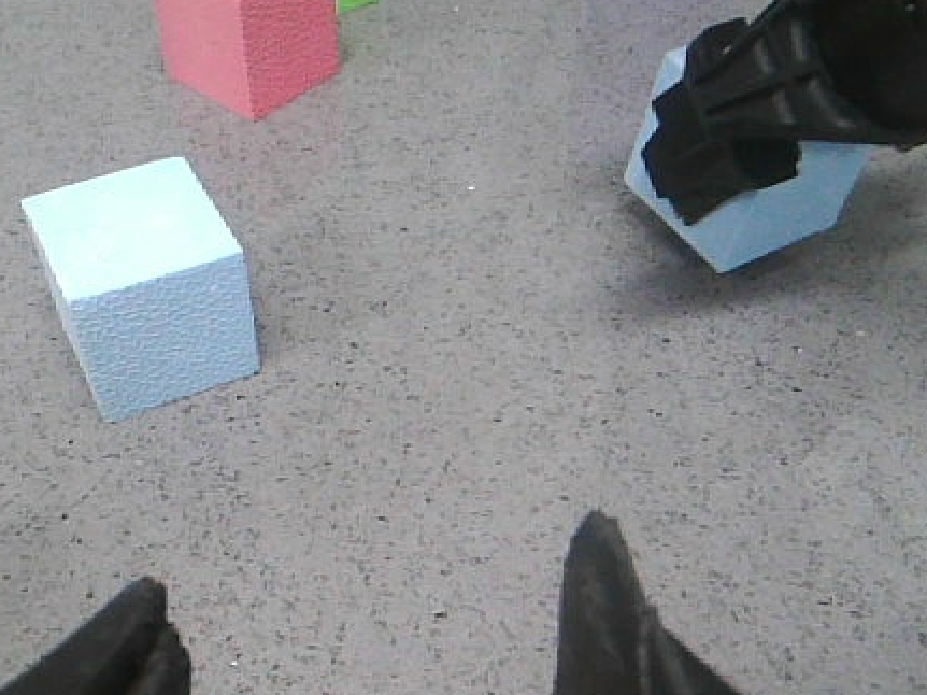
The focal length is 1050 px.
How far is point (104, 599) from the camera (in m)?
0.328
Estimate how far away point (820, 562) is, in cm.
33.4
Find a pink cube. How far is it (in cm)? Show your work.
Position in the image: (248, 18)
Edges: (162, 36), (336, 36)
Size in the image = 336 − 162 = 174 px
Physical size ≈ 8.2 cm
Depth = focal length × physical size / size in the image = 1050 × 8.2 / 174 = 49.5 cm
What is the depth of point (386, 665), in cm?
31.2
